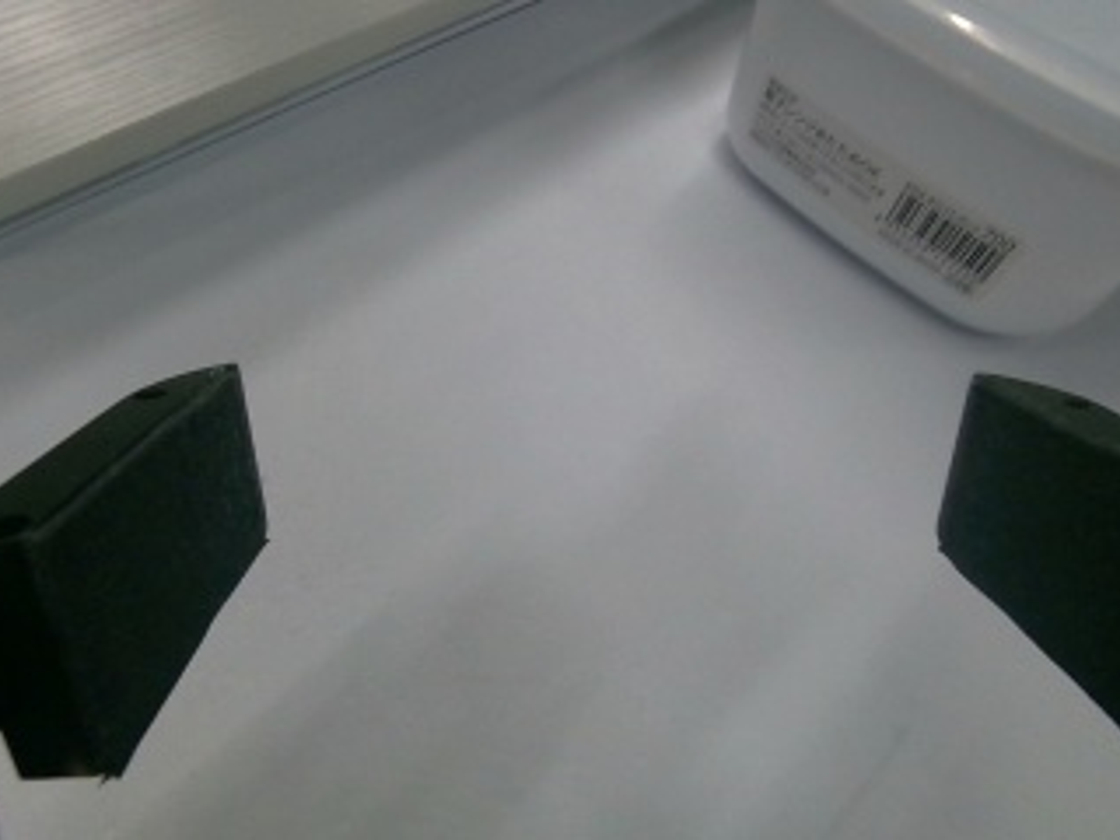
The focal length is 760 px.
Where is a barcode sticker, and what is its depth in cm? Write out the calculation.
Pixel: (964, 250)
Edges: (757, 111), (998, 272)
Span in the image = √((998 − 757)² + (272 − 111)²) = 290 px
Physical span ≈ 6.9 cm
Distance = focal length × physical span ÷ span in the image = 760 × 6.9 ÷ 290 = 18.1 cm
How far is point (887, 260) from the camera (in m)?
0.187
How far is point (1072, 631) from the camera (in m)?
0.078
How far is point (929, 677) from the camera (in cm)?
14.2
